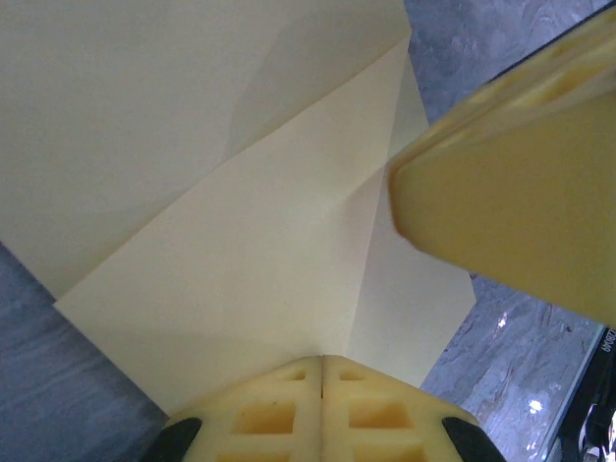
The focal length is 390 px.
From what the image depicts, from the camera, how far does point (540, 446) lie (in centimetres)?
22.0

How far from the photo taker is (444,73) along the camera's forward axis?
0.12 metres

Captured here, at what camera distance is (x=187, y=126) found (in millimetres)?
68

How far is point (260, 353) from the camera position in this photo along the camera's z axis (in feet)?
0.27

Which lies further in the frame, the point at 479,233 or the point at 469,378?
the point at 469,378

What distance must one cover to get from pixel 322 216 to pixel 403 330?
0.162 feet

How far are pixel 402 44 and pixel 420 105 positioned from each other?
17mm

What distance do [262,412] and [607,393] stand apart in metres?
0.31

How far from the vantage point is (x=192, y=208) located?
69 mm

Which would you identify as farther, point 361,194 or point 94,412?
point 361,194

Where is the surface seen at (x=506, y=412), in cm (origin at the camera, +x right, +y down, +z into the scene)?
(9.4, 8.6, 18.0)

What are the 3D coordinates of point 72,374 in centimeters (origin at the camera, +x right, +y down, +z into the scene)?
(-3.7, 2.3, 6.1)

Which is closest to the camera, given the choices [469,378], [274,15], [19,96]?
[19,96]

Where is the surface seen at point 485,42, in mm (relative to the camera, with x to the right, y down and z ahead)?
(60, -64, 129)

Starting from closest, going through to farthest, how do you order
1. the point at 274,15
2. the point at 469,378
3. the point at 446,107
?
the point at 274,15, the point at 446,107, the point at 469,378

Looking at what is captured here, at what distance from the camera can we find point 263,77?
76 mm

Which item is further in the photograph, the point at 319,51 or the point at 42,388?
the point at 319,51

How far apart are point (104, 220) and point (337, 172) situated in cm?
5.0

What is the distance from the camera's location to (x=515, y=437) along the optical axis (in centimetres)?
19.2

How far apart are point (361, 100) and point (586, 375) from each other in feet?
0.93

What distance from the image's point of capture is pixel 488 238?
2.37 inches

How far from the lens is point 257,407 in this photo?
0.07 metres

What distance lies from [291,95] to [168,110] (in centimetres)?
2.6
